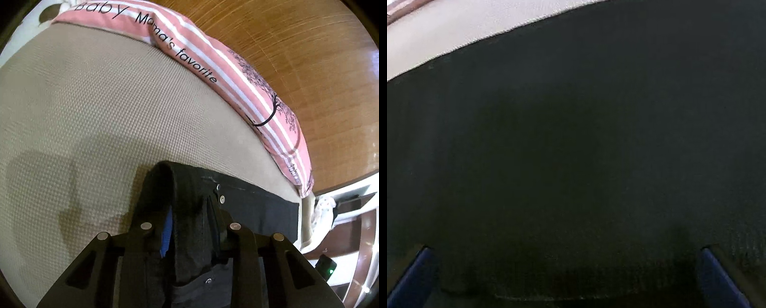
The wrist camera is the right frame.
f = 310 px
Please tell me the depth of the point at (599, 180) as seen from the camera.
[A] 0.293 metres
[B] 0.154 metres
[B] 0.154 metres
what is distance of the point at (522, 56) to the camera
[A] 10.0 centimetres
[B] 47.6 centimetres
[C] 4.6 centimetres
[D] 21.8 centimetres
[D] 21.8 centimetres
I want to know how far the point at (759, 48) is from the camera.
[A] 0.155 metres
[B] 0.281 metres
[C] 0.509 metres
[A] 0.155 metres
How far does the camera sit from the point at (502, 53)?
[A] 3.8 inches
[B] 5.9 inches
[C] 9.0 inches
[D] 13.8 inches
[C] 9.0 inches
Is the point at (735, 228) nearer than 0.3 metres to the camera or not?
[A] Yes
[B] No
[A] Yes
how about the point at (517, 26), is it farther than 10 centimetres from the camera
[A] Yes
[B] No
[A] Yes
